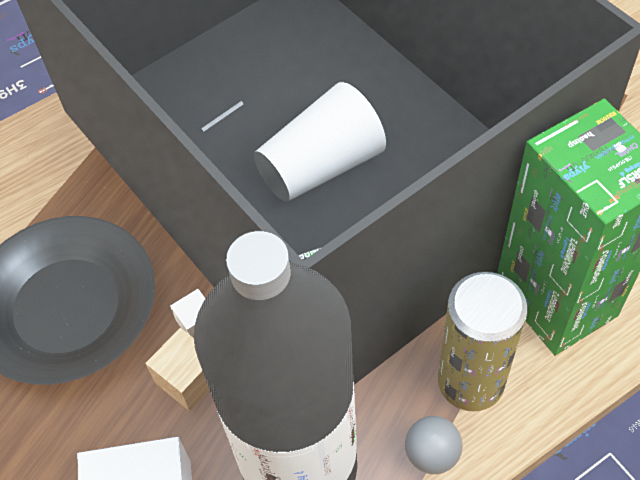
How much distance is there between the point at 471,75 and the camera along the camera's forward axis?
0.85 meters

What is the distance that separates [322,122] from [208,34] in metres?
0.22

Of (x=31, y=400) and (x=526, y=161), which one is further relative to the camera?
(x=31, y=400)

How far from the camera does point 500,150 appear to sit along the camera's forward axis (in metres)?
0.63

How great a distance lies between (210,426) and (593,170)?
35.1 cm

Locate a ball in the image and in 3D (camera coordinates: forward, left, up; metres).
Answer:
(433, 445), at (0.684, -0.082, -0.149)

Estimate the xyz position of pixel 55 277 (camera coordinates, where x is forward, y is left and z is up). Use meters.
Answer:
(0.818, 0.229, -0.032)

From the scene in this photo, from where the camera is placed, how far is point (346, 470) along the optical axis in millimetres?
660

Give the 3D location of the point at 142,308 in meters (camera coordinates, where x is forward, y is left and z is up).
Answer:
(0.782, 0.147, -0.057)

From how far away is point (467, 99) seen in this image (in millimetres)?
882

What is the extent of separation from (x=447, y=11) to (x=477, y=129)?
11.7 centimetres

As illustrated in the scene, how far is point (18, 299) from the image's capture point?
0.81 meters

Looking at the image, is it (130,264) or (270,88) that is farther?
(270,88)

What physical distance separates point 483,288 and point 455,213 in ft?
0.18

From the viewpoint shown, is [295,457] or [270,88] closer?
[295,457]

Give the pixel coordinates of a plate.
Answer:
(70,298)

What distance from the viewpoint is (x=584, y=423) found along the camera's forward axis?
732 millimetres

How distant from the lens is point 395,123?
890mm

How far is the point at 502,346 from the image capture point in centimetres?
63.9
